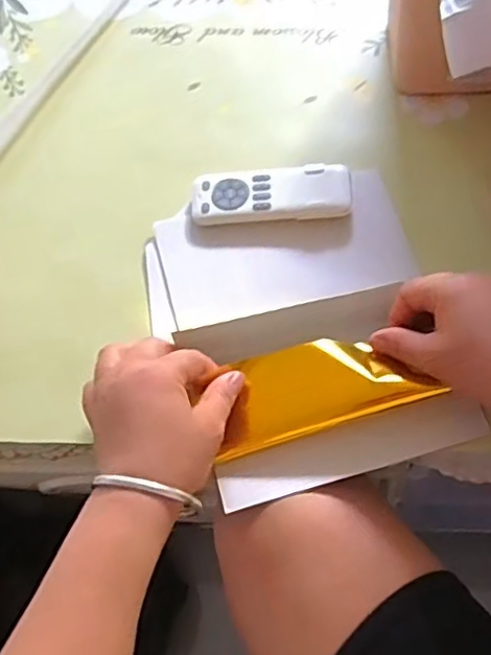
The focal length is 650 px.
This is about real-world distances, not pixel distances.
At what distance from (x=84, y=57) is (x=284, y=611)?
526 mm

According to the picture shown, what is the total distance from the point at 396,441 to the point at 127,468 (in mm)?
180

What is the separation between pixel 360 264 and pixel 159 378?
7.56 inches

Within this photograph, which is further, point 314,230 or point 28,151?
point 28,151

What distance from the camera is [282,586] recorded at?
0.410 m

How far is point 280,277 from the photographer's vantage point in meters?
0.512

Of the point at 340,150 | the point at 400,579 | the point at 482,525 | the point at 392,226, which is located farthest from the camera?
the point at 482,525

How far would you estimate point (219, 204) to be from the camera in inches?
21.00

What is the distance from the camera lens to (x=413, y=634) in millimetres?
454

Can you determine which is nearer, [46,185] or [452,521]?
[46,185]

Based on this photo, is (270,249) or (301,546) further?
(270,249)

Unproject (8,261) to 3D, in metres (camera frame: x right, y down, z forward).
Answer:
(-0.185, -0.049, 0.554)

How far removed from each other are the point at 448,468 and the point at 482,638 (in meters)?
0.129

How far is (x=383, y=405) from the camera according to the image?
0.428 metres

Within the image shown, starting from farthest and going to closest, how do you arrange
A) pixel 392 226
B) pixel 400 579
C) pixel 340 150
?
pixel 340 150 → pixel 392 226 → pixel 400 579

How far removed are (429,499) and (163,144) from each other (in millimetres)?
499

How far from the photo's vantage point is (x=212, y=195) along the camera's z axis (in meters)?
0.538

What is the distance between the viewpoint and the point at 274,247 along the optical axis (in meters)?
0.521

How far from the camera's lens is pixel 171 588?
815 mm

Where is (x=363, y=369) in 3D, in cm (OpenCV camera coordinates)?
(8.0, 2.9, 43.2)

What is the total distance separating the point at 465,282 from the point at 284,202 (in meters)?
0.180

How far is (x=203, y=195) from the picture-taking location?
1.776ft

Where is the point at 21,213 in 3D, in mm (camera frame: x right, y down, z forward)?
(-180, -90, 575)
